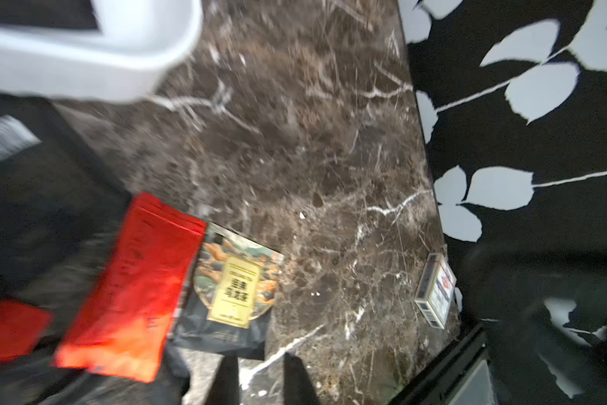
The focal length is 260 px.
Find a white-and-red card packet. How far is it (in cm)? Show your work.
Pixel: (436, 290)
Opposite edges: (426, 321), (446, 258)
Size in pixels = √((446 - 426)² + (321 - 258)²) = 66 px
Actual size ≈ 9.9 cm
Distance from the camera = focal length × actual size / size in pixels = 260 × 9.9 / 66 = 39.0 cm
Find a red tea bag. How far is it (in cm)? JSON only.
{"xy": [135, 292], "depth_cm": 16.4}
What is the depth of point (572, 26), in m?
0.366
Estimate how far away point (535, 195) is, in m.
0.423
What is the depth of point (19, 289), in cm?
14.7
